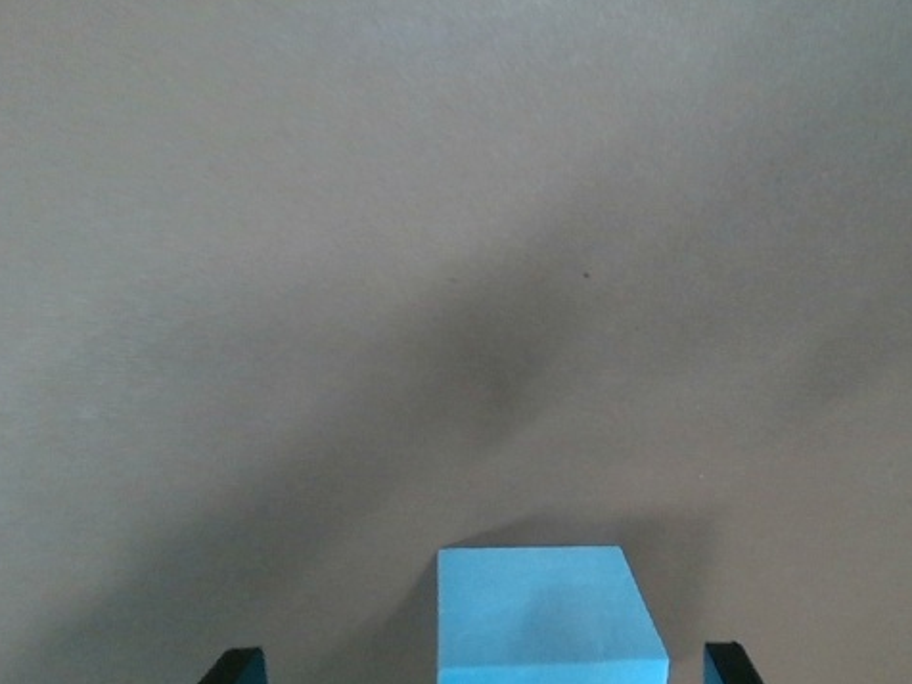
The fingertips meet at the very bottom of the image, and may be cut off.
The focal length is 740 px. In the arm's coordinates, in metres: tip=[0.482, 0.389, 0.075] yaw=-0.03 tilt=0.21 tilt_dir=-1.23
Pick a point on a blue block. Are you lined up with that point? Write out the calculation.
Blue block: at (550, 648)
Going straight down, the gripper lands at: (480, 499)
Error right in the image ≈ 0.016 m
Error up in the image ≈ -0.014 m
Image right, in the arm's axes = (cos(yaw), sin(yaw)) = (cos(-0.03), sin(-0.03)) = (1.000, -0.030)
Image up, in the arm's axes = (-sin(yaw), cos(yaw)) = (0.030, 1.000)
Move = error right × image right + error up × image up = 0.016 × (1.000, -0.030) + (-0.014) × (0.030, 1.000) = (0.016, -0.014) m
Goal = tip + move = (0.482, 0.389) + (0.016, -0.014) = (0.498, 0.375) m
Length of the move = √(0.016² + (-0.014)²) = 0.021 m
Lined up (within 0.02 m)? 0.021 ≥ 0.02, so no
